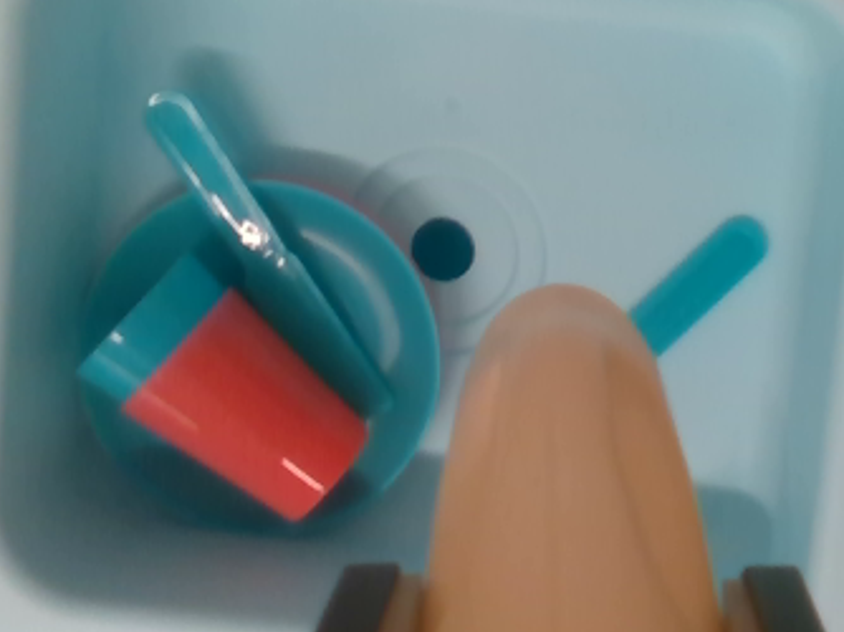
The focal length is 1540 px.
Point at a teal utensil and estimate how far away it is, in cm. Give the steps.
Location: (276, 281)
Edge pixels: (149, 105), (375, 412)
Size in pixels = sqrt((375 - 149)^2 + (412 - 105)^2) = 381 px
Real size ≈ 10.2 cm
Depth = focal length * real size / size in pixels = 1540 * 10.2 / 381 = 41.2 cm
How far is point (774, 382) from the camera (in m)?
0.43
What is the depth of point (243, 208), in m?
0.41
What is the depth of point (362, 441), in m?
0.41
